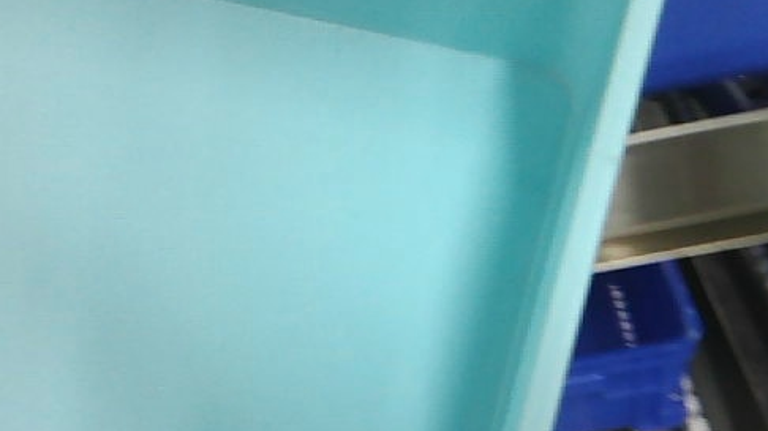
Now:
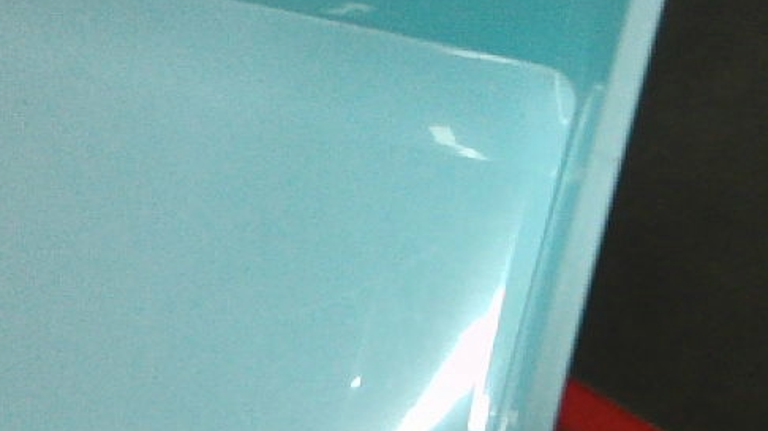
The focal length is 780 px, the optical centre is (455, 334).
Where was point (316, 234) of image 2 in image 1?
[338, 271]
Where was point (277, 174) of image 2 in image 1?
[297, 207]
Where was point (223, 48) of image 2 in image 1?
[242, 73]
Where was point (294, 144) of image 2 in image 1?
[316, 175]
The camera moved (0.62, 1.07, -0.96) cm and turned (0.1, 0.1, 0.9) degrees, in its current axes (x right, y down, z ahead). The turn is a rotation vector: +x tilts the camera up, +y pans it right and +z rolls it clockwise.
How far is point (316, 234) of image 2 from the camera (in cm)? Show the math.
In image 1: (338, 271)
Lens distortion: small
Without the rotation = (338, 271) rotated by (-0.1, -0.1, -0.9) degrees = (336, 274)
Shift in y = 274 - 234 = 40 px
Pixels from centre = 274 - 334 = -60 px
Depth = (focal length * move down - pixels from centre * move ahead) / shift = (780 * 1.07 - (-60) * (-0.96)) / 40 = (834.6 - 57.6) / 40 = 777 / 40 = 19.4 cm
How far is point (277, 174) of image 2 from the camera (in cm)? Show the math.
In image 1: (297, 207)
Lens distortion: small
Without the rotation = (297, 207) rotated by (-0.1, -0.1, -0.9) degrees = (294, 211)
Shift in y = 211 - 174 = 37 px
Pixels from centre = 211 - 334 = -123 px
Depth = (focal length * move down - pixels from centre * move ahead) / shift = (780 * 1.07 - (-123) * (-0.96)) / 37 = (834.6 - 118.08) / 37 = 716.52 / 37 = 19.4 cm
